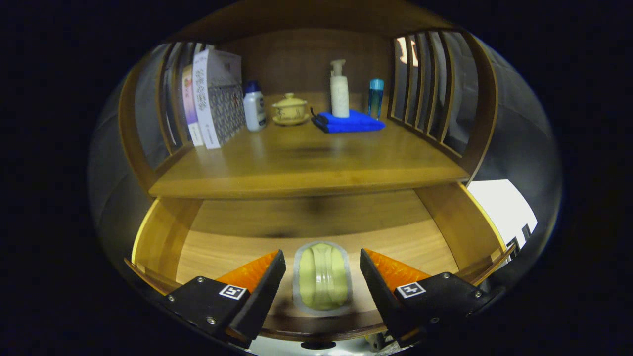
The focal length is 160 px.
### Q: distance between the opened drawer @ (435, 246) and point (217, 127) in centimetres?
47.1 cm

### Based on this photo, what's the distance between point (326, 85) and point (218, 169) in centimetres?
38.3 cm

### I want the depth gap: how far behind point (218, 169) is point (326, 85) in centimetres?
17.7 cm

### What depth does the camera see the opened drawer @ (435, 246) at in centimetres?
21.1 cm

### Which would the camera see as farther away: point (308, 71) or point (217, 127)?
point (308, 71)

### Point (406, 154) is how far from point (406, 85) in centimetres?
26.4 cm

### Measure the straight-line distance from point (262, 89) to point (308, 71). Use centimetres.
14.3 cm

